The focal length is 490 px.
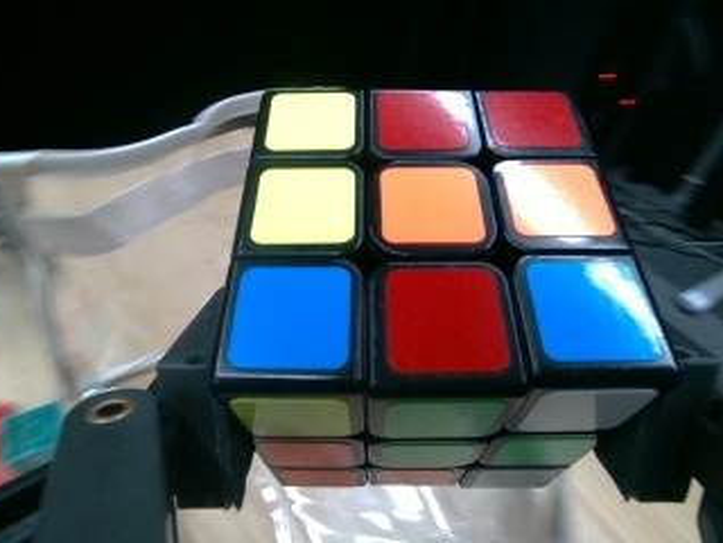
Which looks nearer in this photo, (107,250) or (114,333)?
(107,250)

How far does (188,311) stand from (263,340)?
0.372m

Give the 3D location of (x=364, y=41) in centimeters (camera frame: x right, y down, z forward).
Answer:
(1.2, -76.9, 164.6)

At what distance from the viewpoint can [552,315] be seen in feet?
0.211

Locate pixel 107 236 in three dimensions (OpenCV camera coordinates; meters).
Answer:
(-0.120, -0.016, 0.234)

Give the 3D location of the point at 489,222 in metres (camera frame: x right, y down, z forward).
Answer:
(0.019, -0.007, 0.074)

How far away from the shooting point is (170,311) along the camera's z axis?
0.407 meters

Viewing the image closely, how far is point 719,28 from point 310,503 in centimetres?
206.0

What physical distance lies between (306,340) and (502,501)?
321mm

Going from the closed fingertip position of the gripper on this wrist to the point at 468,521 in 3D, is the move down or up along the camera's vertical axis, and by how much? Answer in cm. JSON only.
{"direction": "down", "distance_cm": 15.6}

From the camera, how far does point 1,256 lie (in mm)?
424

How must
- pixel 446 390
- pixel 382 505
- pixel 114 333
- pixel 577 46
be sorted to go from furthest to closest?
pixel 577 46 > pixel 114 333 > pixel 382 505 > pixel 446 390

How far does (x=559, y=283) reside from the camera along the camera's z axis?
6.7 cm

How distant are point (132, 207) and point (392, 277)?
217 millimetres

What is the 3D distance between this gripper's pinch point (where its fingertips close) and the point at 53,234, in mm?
182

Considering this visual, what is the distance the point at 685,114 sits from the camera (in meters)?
1.823

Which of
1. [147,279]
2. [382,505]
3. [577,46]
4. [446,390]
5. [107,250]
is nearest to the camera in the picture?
[446,390]

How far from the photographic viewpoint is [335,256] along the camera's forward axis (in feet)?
0.229

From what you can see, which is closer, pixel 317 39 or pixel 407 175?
pixel 407 175

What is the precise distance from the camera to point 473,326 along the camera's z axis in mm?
64

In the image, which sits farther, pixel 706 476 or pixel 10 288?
pixel 10 288

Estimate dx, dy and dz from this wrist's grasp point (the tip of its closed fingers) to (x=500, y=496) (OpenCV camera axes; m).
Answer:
(0.083, 0.146, 0.219)

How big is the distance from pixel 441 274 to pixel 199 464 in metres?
0.043

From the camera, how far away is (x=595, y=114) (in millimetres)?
1773

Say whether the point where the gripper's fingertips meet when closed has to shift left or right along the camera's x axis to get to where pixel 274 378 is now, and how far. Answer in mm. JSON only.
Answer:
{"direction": "left", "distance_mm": 22}

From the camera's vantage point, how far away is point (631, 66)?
1.677 m

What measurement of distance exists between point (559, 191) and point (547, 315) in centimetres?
2.4
